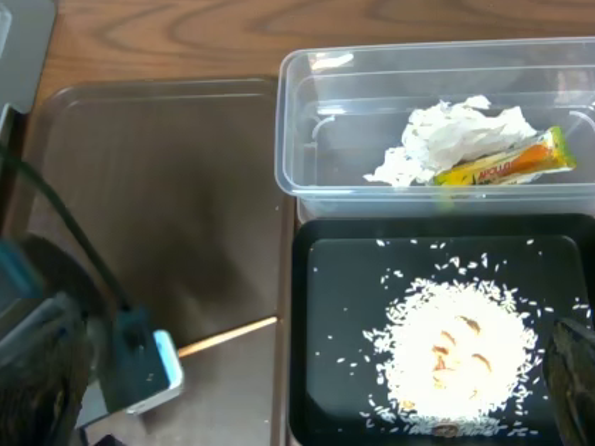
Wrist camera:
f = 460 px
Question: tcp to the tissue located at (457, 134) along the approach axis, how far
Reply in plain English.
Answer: The fingertips would come level with the tissue located at (457, 134) after a forward move of 34.9 cm.

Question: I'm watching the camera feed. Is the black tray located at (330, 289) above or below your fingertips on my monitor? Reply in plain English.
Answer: The black tray located at (330, 289) appears above the fingertips in the photo.

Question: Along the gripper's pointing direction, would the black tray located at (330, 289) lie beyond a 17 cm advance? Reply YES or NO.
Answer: YES.

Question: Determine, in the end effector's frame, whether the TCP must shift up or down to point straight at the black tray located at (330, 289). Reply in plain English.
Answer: To aim directly at the black tray located at (330, 289), the end effector must shift, in its own frame, down.

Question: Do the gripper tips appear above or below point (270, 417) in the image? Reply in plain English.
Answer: The gripper tips appear above point (270, 417) in the image.

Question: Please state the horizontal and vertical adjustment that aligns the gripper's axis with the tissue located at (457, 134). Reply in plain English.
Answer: The in-plane displacement from the gripper axis to the tissue located at (457, 134) amounts to 13.7 cm right and 6.4 cm down.

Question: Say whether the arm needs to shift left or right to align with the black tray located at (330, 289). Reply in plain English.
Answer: Relative to the end effector, the black tray located at (330, 289) falls on the right.

